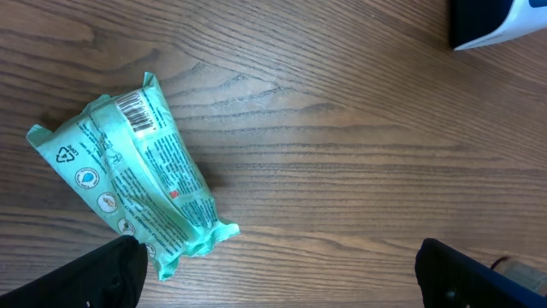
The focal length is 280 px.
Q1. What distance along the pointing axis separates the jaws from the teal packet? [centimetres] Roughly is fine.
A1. 8 cm

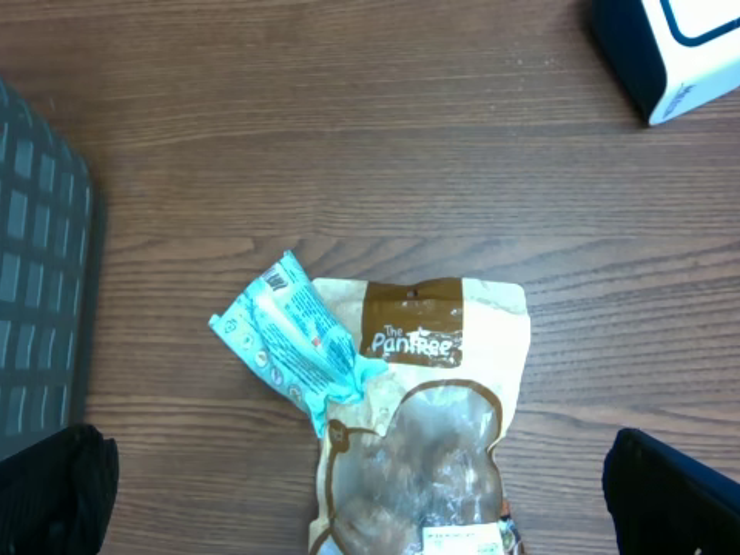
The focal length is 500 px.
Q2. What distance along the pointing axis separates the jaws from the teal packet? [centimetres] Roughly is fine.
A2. 22 cm

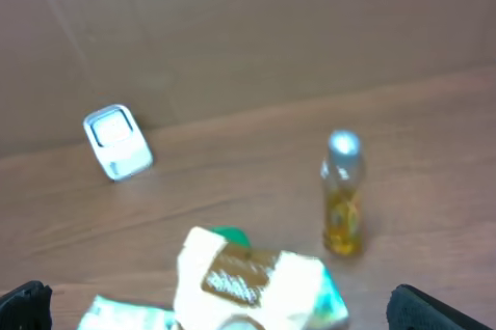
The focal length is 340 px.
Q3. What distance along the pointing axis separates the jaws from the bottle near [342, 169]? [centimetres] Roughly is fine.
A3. 25 cm

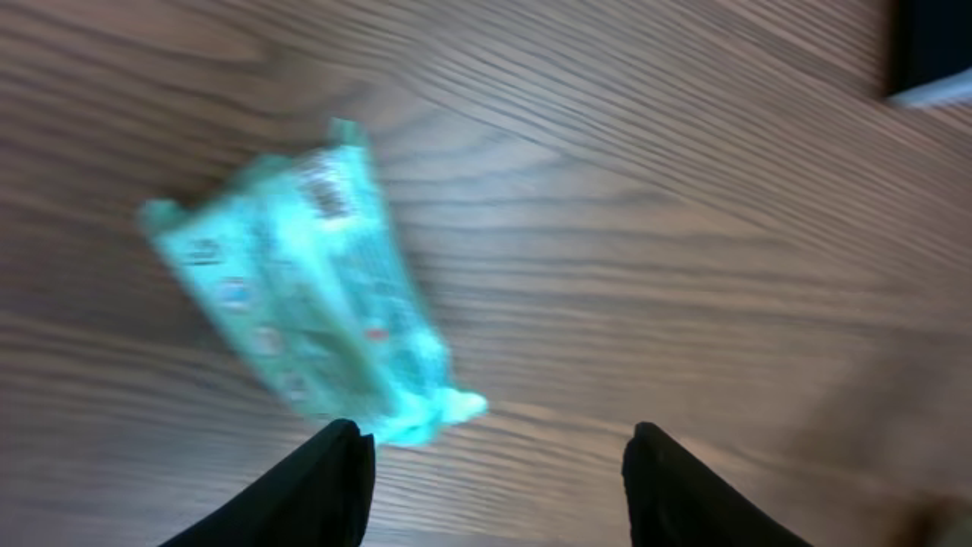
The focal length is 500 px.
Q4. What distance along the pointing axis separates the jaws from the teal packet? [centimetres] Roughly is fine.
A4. 8 cm

